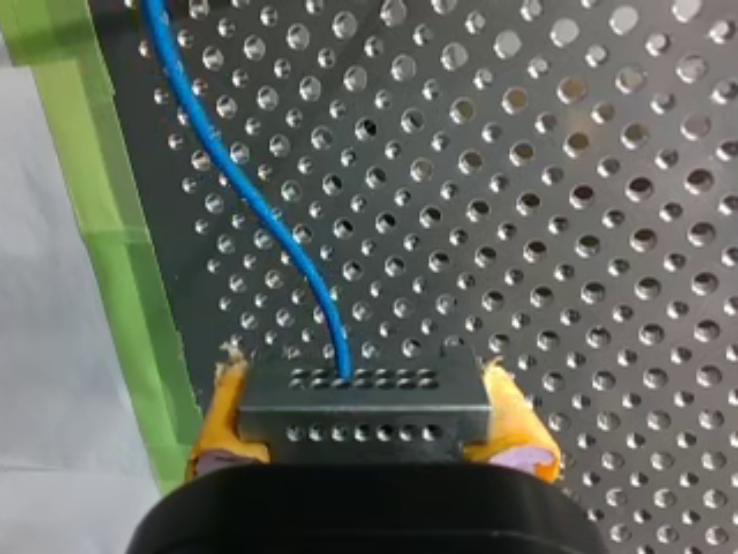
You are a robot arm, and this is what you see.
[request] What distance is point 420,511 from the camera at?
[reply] Depth: 80 millimetres.
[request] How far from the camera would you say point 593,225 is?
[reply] It's about 274 millimetres away.
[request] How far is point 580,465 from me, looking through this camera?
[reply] I'd say 315 millimetres.
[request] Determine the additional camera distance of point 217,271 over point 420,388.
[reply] Something like 219 millimetres.
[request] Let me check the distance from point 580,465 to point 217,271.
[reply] I'd say 191 millimetres.
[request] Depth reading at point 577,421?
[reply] 307 millimetres or so.
